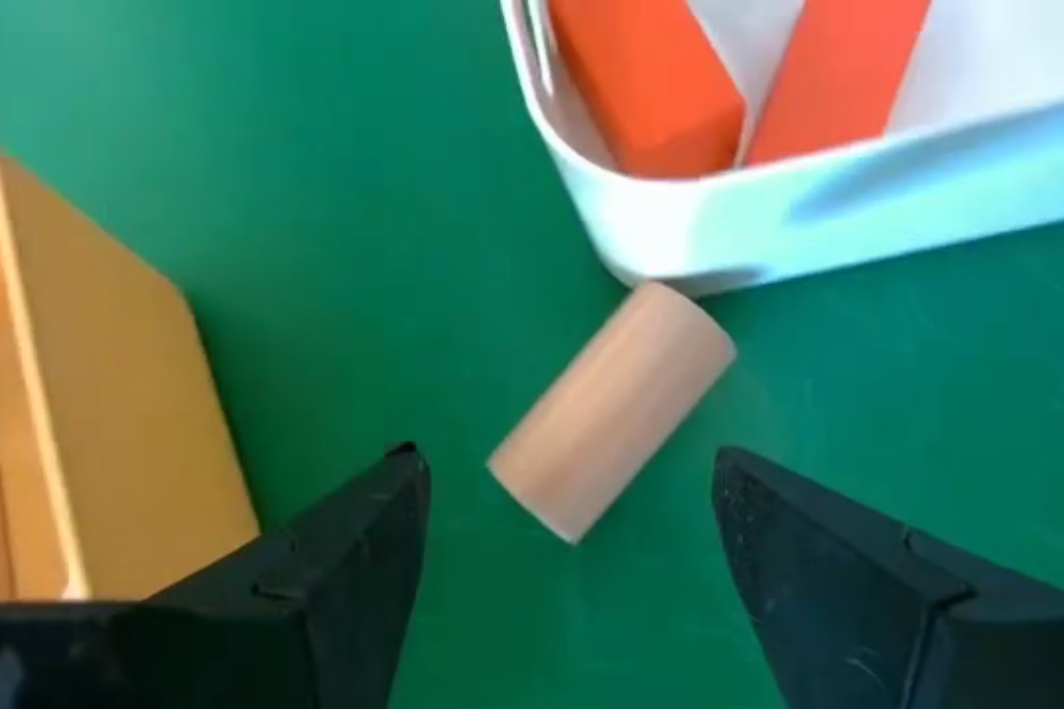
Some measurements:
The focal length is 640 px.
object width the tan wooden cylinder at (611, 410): 3 centimeters
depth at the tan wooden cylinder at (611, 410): 16 centimeters
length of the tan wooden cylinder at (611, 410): 7 centimeters
